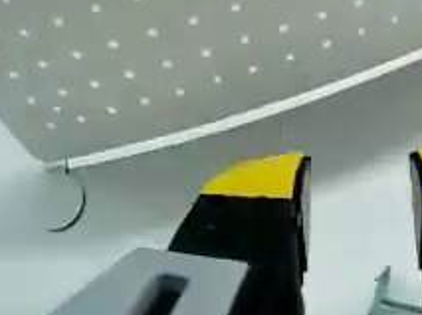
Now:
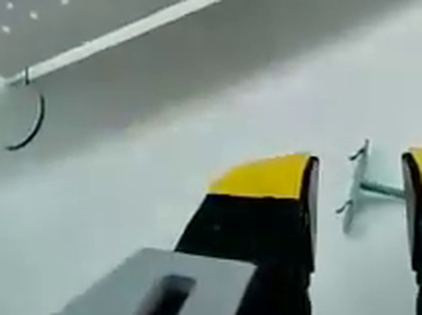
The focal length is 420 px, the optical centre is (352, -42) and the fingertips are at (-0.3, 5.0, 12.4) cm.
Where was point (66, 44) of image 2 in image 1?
[106, 140]
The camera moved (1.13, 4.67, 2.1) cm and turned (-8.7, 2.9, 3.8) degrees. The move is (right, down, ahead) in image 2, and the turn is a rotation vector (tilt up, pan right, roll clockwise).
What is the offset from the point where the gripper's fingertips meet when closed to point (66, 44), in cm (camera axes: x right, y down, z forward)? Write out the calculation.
Match in image 1: (106, 140)
Lens distortion: too large to triangulate
Depth ≈ 23.1 cm
Right of the camera ≈ -19.4 cm
Down from the camera ≈ 5.8 cm
Offset = (right, down, depth) - fingertips = (-19.4, 5.8, 23.1) - (-0.3, 5.0, 12.4) = (-19.1, 0.8, 10.7) cm
Would the fingertips close on that exact spot? no
